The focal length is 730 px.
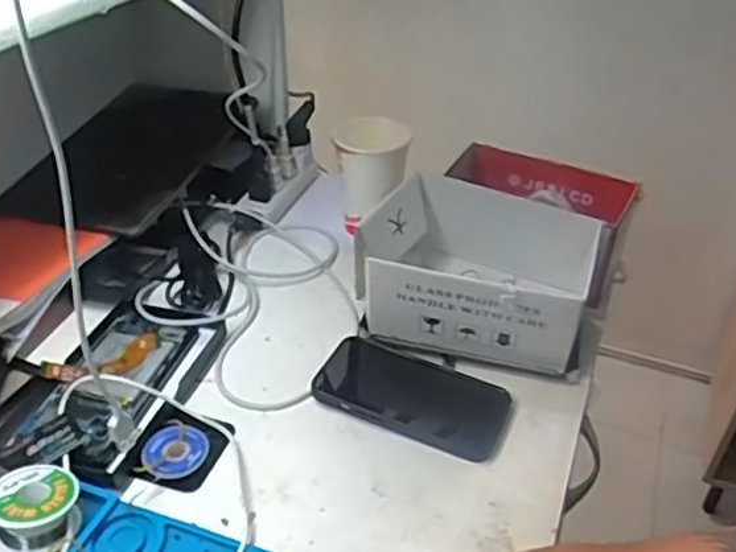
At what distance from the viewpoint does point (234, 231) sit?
76.1cm

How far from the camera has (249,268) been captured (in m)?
0.73

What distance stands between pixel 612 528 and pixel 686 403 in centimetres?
32.0

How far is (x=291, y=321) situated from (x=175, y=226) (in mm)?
179

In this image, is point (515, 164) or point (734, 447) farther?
point (734, 447)

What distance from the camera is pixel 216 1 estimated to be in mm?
697

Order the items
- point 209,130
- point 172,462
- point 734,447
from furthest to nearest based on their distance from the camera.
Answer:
1. point 734,447
2. point 209,130
3. point 172,462

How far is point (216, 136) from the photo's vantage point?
0.79 m

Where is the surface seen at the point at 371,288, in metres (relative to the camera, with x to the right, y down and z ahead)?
(0.003, 0.010, 0.611)

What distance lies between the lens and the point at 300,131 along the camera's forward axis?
2.807 ft

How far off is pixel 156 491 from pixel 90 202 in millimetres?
313

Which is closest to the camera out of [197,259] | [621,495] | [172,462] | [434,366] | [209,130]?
[172,462]

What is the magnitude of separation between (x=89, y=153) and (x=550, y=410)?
52.9 centimetres

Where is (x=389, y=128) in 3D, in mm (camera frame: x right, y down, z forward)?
(22, -150, 747)

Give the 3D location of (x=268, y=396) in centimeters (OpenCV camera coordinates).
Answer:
(-8.0, 9.8, 60.0)

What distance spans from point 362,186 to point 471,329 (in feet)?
0.70

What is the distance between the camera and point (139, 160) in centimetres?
78.2

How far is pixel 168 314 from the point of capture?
644 mm

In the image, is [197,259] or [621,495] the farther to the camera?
[621,495]

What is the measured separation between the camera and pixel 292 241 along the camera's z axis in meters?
0.78

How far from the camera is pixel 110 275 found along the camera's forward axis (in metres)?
0.69

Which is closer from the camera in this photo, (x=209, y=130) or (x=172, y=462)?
(x=172, y=462)

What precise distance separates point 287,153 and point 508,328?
14.60 inches
